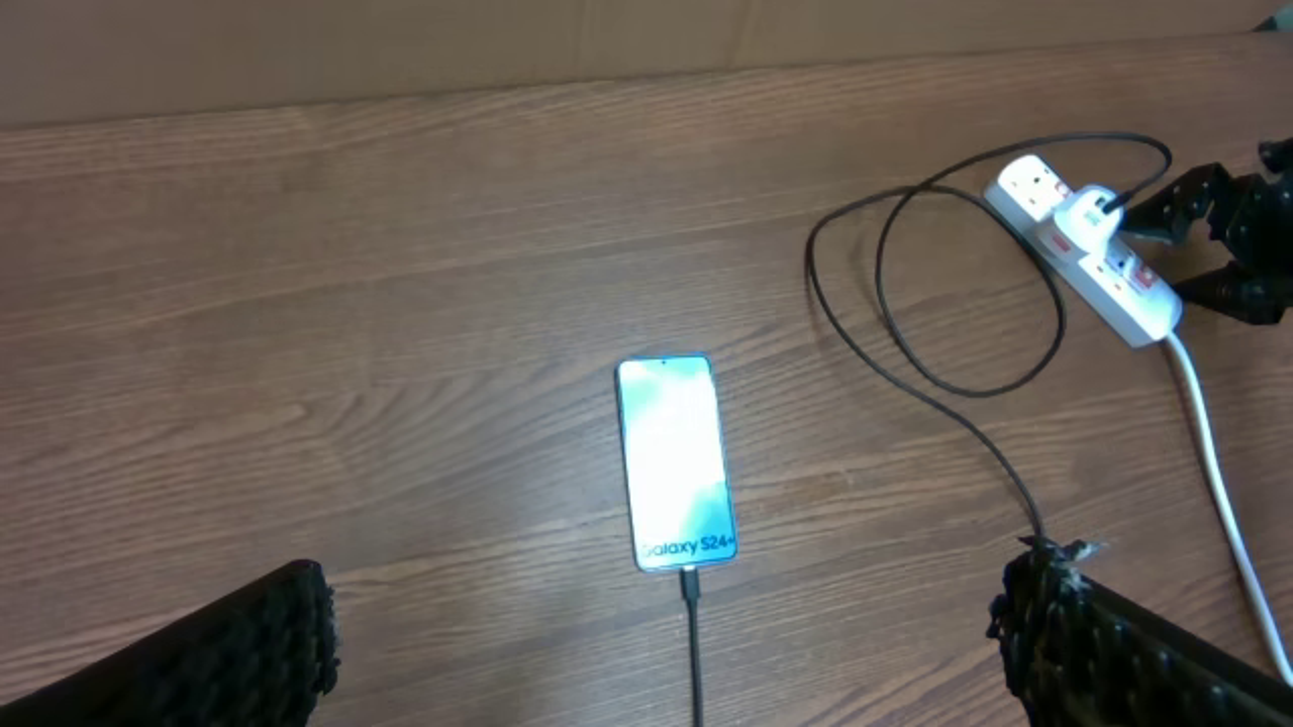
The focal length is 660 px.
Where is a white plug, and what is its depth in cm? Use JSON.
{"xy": [1061, 221], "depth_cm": 56.7}
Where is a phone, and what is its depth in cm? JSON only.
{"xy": [675, 467], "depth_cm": 49.3}
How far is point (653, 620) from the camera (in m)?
0.465
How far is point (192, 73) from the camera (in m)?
0.488
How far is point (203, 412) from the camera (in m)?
0.455
